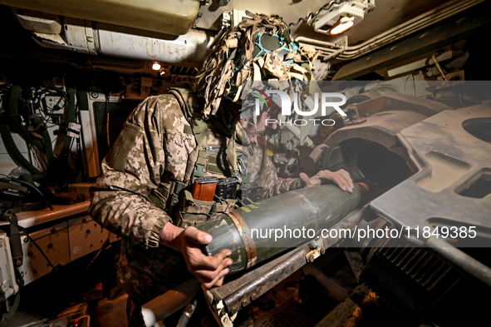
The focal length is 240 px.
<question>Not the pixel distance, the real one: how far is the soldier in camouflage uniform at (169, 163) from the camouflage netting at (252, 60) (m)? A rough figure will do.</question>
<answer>Roughly 0.39 m.</answer>
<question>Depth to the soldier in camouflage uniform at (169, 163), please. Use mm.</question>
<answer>Estimated at 715 mm.</answer>
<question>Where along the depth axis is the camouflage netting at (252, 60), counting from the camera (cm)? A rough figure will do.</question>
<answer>It's about 68 cm away.</answer>
